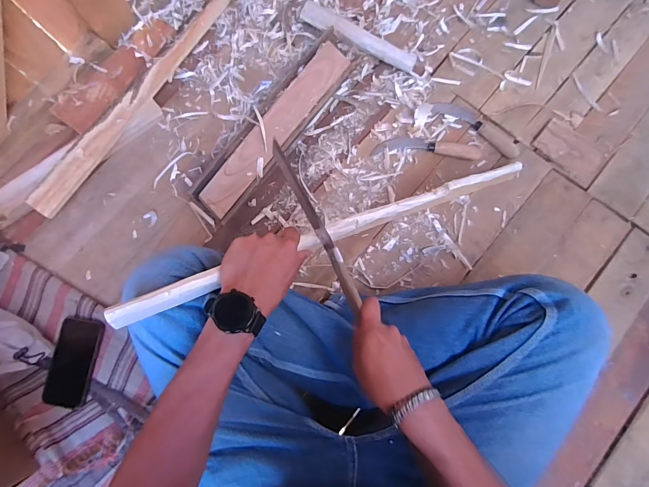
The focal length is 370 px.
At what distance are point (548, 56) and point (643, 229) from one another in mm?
384

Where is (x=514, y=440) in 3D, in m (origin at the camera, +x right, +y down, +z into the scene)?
(0.228, 0.237, 0.450)

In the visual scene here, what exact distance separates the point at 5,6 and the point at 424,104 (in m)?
0.741

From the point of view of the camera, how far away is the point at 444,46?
0.769 m

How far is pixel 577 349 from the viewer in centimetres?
44.7

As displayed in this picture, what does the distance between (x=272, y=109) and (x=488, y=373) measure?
21.59 inches

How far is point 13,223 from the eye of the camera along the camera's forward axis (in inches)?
26.47

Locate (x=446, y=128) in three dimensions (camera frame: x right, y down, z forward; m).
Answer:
(0.238, -0.226, 0.728)

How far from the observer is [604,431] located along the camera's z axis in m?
0.643

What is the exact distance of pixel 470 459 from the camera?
1.220 ft

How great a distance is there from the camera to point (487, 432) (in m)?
0.453

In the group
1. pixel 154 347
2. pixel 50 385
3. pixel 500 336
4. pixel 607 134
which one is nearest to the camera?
pixel 154 347

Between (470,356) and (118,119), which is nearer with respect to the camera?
(470,356)

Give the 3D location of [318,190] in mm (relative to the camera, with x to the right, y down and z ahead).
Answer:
(-13, -103, 707)

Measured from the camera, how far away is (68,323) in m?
0.636

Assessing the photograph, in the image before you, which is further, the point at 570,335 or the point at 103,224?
the point at 103,224

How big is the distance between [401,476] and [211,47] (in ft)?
2.716

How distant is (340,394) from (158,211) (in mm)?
469

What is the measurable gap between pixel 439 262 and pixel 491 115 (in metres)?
0.319

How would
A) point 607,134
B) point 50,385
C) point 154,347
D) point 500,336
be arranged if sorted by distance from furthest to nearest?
1. point 607,134
2. point 50,385
3. point 500,336
4. point 154,347

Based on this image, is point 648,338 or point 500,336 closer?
point 500,336

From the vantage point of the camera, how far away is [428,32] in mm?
773

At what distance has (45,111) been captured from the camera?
679 millimetres
